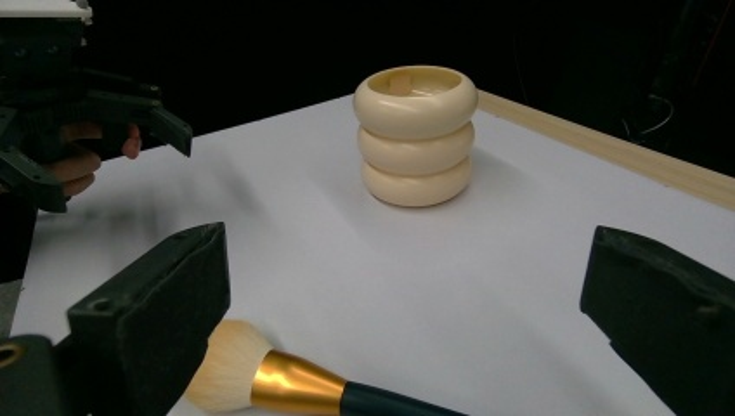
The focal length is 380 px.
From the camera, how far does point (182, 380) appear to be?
0.070 meters

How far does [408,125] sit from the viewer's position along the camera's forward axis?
0.927 feet

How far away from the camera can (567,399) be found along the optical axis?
0.191m

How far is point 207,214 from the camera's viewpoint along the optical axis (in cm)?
35.9

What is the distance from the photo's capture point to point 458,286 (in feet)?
0.844

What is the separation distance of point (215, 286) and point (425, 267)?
210 millimetres

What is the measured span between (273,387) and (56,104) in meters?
0.251

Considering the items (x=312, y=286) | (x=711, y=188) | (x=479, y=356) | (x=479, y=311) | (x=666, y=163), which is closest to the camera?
(x=479, y=356)

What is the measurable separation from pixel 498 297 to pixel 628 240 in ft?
0.591

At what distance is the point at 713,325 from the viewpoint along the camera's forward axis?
0.199 ft

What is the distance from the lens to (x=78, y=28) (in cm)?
26.4

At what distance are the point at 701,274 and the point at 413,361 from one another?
17.2cm

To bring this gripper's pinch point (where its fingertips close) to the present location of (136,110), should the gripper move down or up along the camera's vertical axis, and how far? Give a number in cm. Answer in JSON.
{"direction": "up", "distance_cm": 8.1}

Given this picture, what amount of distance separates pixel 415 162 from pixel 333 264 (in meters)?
0.103

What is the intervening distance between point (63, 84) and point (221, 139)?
0.228 metres

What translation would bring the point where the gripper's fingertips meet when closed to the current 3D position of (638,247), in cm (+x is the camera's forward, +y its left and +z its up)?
(-3.7, -4.6, -0.1)

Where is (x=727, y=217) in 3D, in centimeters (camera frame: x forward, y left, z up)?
(28.9, -27.8, -0.8)

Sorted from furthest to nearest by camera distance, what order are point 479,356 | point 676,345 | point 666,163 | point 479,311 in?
point 666,163
point 479,311
point 479,356
point 676,345

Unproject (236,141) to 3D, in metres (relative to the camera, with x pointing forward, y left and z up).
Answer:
(0.487, 0.169, 0.086)

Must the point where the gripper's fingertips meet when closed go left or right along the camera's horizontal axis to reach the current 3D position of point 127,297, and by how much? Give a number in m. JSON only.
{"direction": "left", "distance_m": 0.046}

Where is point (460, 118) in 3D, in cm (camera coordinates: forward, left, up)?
(29.0, -7.2, 6.9)

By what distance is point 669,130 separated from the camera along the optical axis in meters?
1.378

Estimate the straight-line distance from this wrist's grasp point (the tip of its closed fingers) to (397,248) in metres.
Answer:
0.185

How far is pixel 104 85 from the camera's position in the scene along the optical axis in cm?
29.0

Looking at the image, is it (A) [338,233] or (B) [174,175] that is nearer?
(A) [338,233]

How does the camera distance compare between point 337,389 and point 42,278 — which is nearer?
point 337,389

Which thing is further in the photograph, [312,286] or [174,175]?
[174,175]
